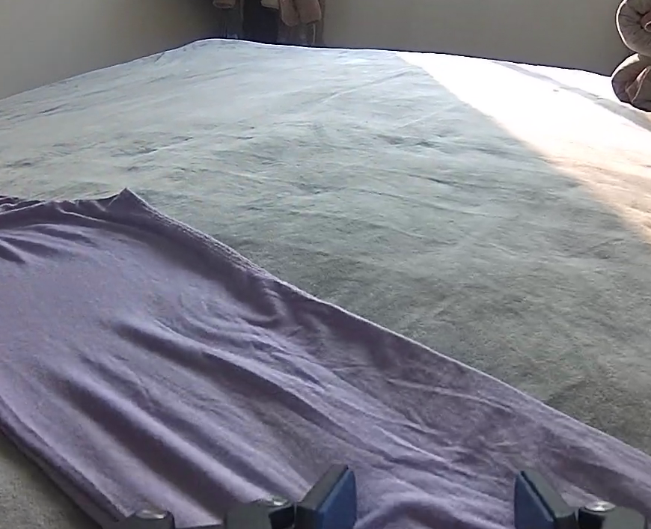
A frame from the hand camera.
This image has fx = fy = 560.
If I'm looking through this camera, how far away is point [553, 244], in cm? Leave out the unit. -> 33.0
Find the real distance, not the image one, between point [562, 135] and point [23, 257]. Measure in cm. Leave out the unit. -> 56.1
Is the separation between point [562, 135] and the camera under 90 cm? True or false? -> True.
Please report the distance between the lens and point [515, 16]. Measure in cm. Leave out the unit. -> 227.8
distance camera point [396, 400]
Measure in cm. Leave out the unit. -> 19.4
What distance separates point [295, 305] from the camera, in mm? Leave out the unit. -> 255
